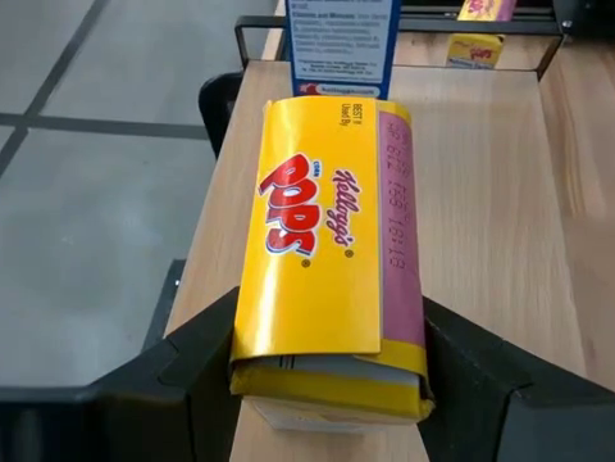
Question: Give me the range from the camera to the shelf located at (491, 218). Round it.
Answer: 0.2 m.

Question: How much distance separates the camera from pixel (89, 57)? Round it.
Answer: 1.9 m.

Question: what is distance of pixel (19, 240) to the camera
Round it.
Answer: 1.4 m.

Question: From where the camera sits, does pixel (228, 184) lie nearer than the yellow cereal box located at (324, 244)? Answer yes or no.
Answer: No.

